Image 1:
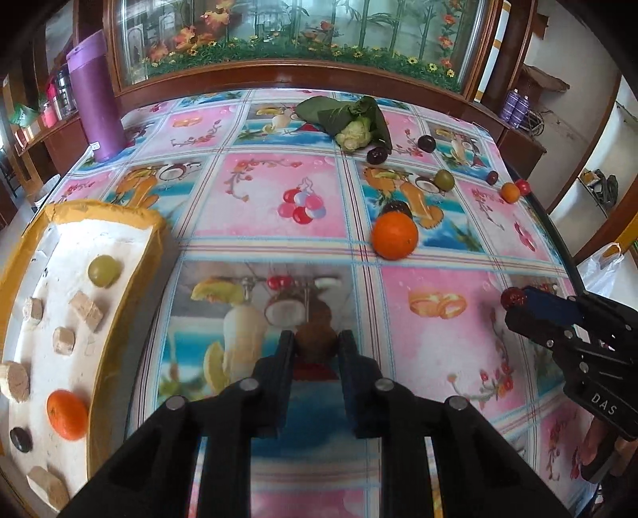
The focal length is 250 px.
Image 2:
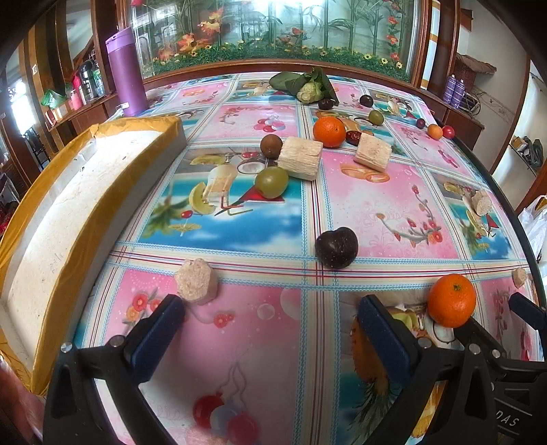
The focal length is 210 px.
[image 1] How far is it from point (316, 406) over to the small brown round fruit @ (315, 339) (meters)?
approximately 0.042 m
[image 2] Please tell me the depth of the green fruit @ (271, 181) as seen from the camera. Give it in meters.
approximately 0.149 m
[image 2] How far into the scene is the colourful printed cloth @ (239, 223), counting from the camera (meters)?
approximately 0.149 m
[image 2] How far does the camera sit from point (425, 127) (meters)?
approximately 0.300 m
